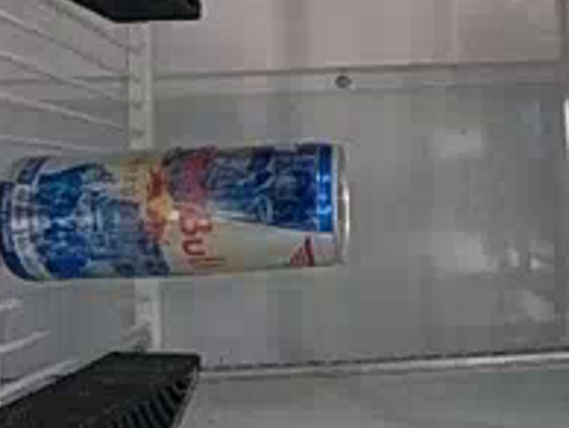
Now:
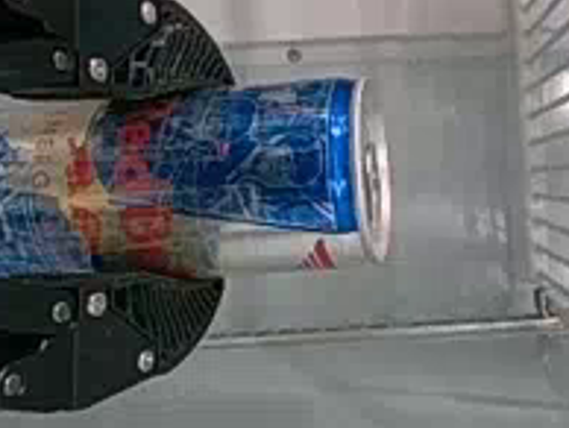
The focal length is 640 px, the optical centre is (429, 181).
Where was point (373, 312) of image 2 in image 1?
[423, 342]
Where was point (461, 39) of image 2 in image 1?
[513, 67]
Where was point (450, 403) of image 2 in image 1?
out of view
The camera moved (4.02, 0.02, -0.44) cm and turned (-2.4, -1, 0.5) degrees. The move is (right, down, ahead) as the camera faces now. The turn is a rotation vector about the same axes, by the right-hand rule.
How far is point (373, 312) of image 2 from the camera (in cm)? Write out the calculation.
In image 1: (423, 342)
Lens distortion: small
With the camera's turn undone = (423, 342) rotated by (2.4, 1, -0.5) degrees = (435, 314)
Shift in x = 435 − 373 = 62 px
Pixels from centre = 435 − 429 = 6 px
Depth = (focal length × move right − pixels from centre × move ahead) ÷ shift = (640 × 4.02 − 6 × (-0.44)) ÷ 62 = (2572.8 − (-2.64)) ÷ 62 = 2575.44 ÷ 62 = 41.5 cm
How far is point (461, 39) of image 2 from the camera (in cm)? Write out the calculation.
In image 1: (513, 67)
Lens distortion: small
With the camera's turn undone = (513, 67) rotated by (2.4, 1, -0.5) degrees = (524, 38)
Shift in x = 524 − 461 = 63 px
Pixels from centre = 524 − 429 = 95 px
Depth = (focal length × move right − pixels from centre × move ahead) ÷ shift = (640 × 4.02 − 95 × (-0.44)) ÷ 63 = (2572.8 − (-41.8)) ÷ 63 = 2614.6 ÷ 63 = 41.5 cm
